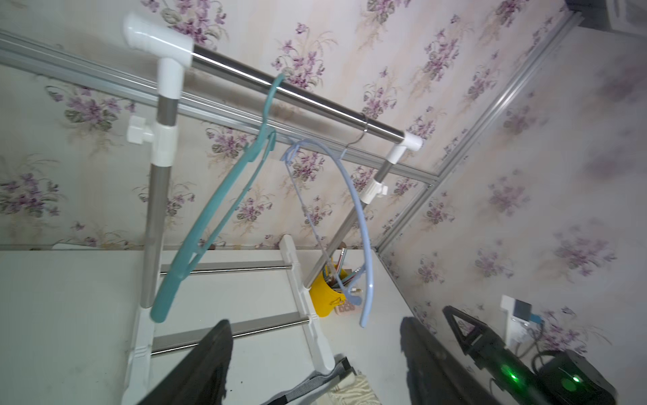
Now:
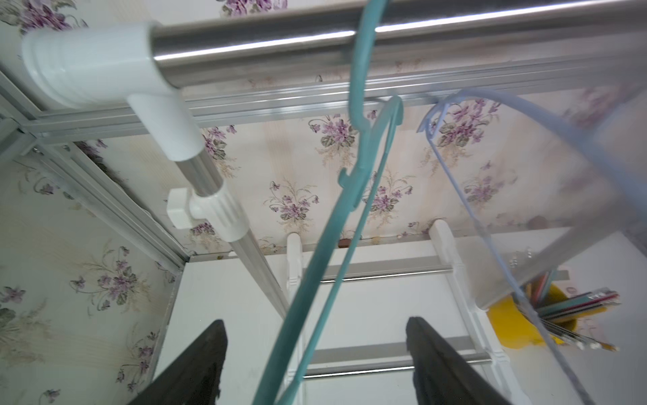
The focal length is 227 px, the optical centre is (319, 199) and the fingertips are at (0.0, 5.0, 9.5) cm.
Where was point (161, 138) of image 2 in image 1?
[168, 83]
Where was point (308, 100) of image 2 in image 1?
[214, 110]
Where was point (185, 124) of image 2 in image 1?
[181, 82]
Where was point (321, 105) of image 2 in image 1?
[221, 117]
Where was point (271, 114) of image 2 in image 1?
[182, 108]
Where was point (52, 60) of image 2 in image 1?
[143, 29]
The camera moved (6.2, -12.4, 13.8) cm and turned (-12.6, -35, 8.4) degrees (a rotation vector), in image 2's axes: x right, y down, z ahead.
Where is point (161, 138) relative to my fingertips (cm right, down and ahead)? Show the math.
Match in image 1: (168, 83)
Lens distortion: small
Corrected for the turn = (168, 83) rotated by (12.6, 35, -8.4) degrees = (300, 56)
Parallax in x = 300 - 161 = 139 px
Pixels from centre = 300 - 319 = -19 px
Depth = (focal length · move right - pixels from centre · move ahead) / parallax = (227 · 6.2 - (-19) · 13.8) / 139 = (1407.4 - (-262.2)) / 139 = 1669.6 / 139 = 12.0 cm
Right of the camera ≈ -8.4 cm
Down from the camera ≈ -3.0 cm
From the fingertips = (right, down, depth) - fingertips = (-8.4, -3.0, 12.0) - (0.0, 5.0, 9.5) = (-8.4, -8.0, 2.5) cm
Is that point where the fingertips would close? no
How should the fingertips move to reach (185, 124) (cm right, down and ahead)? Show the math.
Match in image 1: (181, 82)
Lens distortion: small
Corrected for the turn = (181, 82) rotated by (12.6, 35, -8.4) degrees = (310, 50)
Parallax in x = 310 - 185 = 125 px
Pixels from centre = 310 - 319 = -9 px
Depth = (focal length · move right - pixels from centre · move ahead) / parallax = (227 · 6.2 - (-9) · 13.8) / 125 = (1407.4 - (-124.2)) / 125 = 1531.6 / 125 = 12.3 cm
Right of the camera ≈ -7.3 cm
Down from the camera ≈ -3.8 cm
From the fingertips = (right, down, depth) - fingertips = (-7.3, -3.8, 12.3) - (0.0, 5.0, 9.5) = (-7.3, -8.8, 2.8) cm
Is that point where the fingertips would close? no
